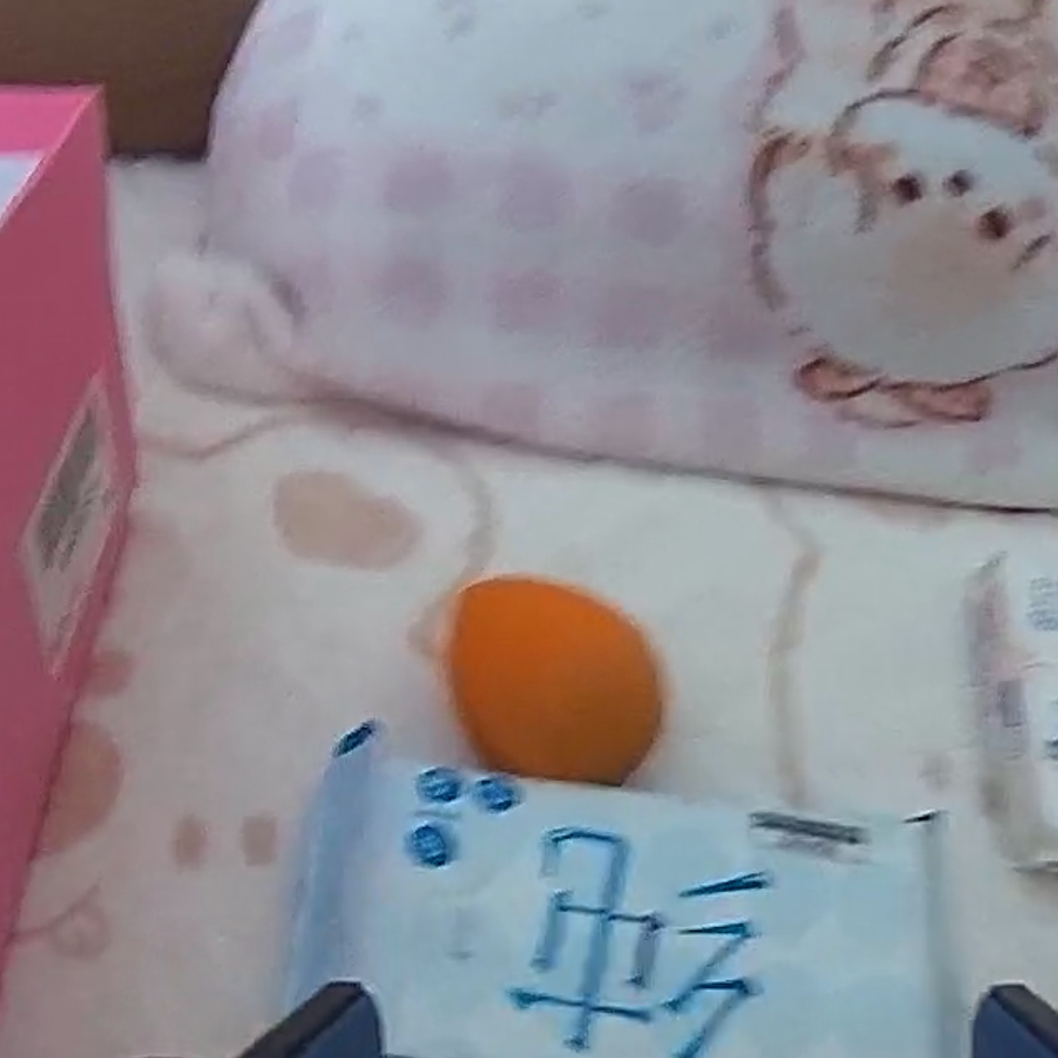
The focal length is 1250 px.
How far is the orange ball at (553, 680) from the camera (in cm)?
24.1
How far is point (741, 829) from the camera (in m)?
0.228
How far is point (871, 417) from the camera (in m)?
0.316
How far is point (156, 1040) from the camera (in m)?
0.203
